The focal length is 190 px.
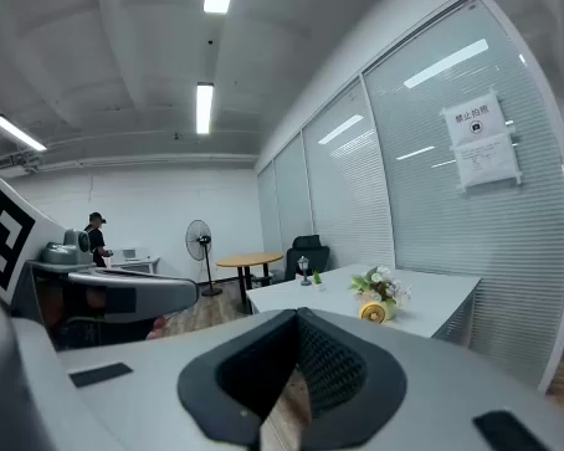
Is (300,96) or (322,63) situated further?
(300,96)

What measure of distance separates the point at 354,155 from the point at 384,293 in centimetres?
128.7

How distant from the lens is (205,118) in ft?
8.341

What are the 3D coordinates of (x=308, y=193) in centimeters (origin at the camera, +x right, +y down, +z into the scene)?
(33.1, -40.2, 229.0)

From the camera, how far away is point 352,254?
1.661 metres

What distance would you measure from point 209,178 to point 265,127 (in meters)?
1.634

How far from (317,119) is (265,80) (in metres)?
1.630

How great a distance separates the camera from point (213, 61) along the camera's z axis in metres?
2.240

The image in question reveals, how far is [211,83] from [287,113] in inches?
46.76

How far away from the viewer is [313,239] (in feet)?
6.793

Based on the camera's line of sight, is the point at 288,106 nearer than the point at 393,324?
No

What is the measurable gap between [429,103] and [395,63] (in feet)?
1.523

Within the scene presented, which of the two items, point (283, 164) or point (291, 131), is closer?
point (291, 131)

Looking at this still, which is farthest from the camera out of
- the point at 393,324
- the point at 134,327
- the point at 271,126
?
the point at 271,126

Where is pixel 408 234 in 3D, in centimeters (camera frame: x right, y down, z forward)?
(86.5, 6.7, 113.3)

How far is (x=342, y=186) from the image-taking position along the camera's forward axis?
1.721 metres

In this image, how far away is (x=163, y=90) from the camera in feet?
8.549

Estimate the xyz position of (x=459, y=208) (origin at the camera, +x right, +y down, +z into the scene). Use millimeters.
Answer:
(993, -89, 799)

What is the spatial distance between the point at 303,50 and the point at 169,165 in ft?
11.147

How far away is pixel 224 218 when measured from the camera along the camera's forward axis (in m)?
3.998

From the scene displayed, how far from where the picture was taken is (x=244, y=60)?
2.272 metres

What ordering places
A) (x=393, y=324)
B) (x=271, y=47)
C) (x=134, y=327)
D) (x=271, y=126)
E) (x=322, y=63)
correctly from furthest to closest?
(x=271, y=126) > (x=271, y=47) > (x=322, y=63) > (x=393, y=324) > (x=134, y=327)

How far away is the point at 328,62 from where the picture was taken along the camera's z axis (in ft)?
5.322
